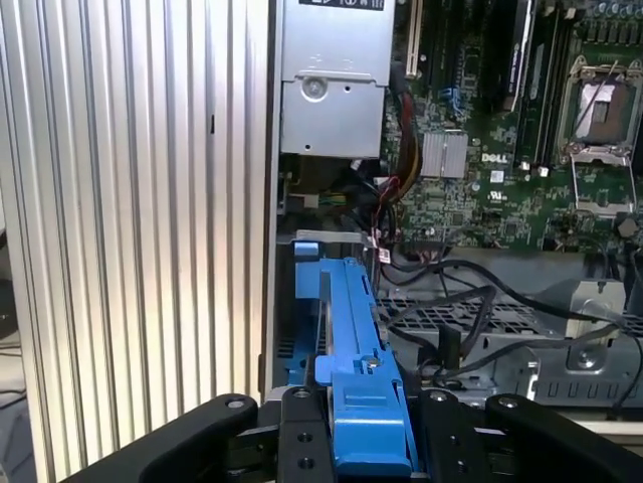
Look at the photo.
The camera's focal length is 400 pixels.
the surface at x=346, y=87 camera distance ... 25 centimetres
line length the surface at x=346, y=87 to the surface at x=90, y=346 ... 43 centimetres
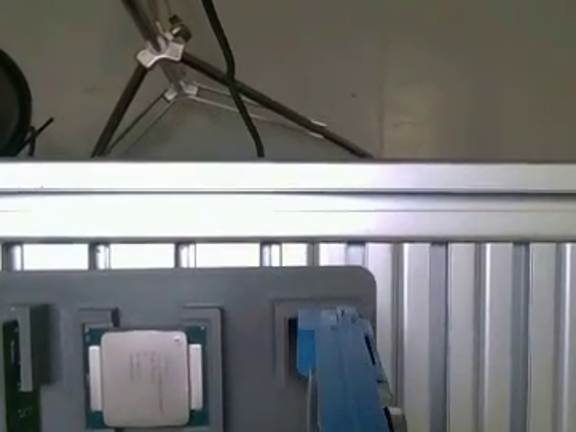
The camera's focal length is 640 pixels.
the surface at x=332, y=88 camera distance ... 112 centimetres
line length the surface at x=573, y=32 to the surface at x=334, y=61 ... 43 centimetres
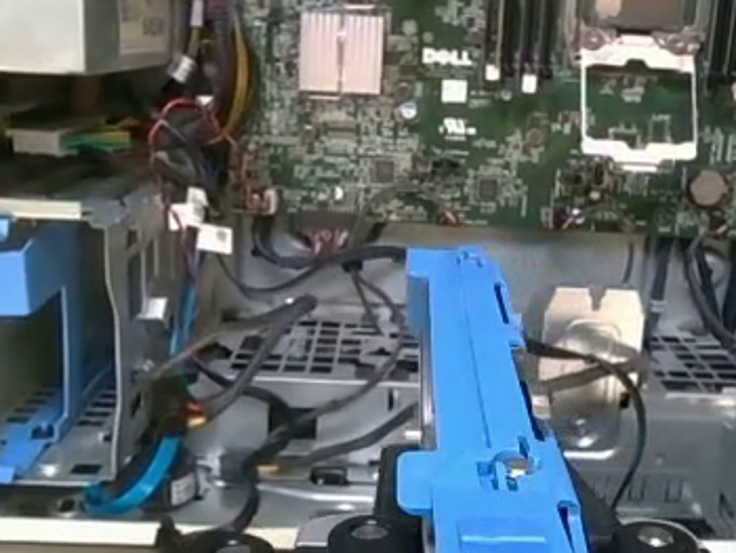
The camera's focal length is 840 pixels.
the surface at x=1, y=501 camera distance ... 36 centimetres
line length the surface at x=362, y=91 to the surface at x=209, y=467 ... 21 centimetres
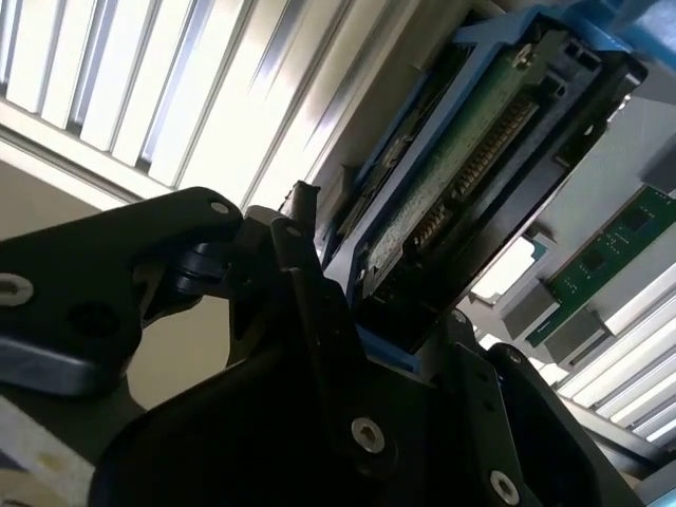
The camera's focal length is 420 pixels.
the surface at x=632, y=145 camera distance ... 21 centimetres
line length the surface at x=191, y=281 to the surface at x=287, y=139 ... 15 centimetres
